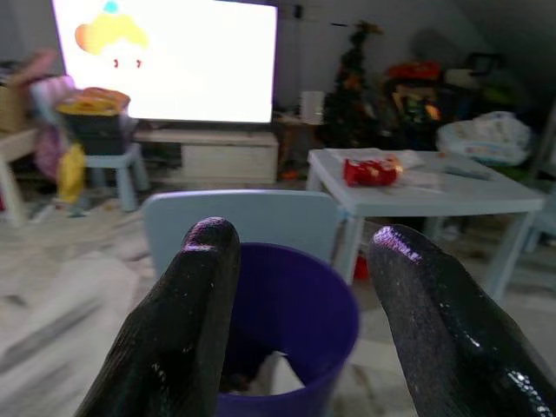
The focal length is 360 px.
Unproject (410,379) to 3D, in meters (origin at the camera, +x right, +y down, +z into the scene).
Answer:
(0.030, 0.040, 0.080)

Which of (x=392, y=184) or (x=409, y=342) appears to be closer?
(x=409, y=342)

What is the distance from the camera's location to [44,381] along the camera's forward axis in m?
0.961

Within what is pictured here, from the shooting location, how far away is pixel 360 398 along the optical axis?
979 millimetres

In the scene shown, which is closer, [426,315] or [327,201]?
[426,315]

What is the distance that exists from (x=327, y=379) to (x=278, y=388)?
0.297 meters

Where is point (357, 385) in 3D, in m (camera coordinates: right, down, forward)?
(0.223, 0.523, 1.013)

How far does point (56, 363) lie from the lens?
1.009 metres

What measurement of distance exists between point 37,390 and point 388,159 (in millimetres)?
1220

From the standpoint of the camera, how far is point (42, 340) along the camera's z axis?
3.529 ft

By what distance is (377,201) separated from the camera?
107.1 centimetres

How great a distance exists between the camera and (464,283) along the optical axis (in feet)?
0.224

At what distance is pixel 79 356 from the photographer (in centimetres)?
103.4

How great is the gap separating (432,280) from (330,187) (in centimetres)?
113.6

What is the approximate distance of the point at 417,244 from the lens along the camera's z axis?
0.296 feet

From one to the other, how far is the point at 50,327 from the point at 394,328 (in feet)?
4.380
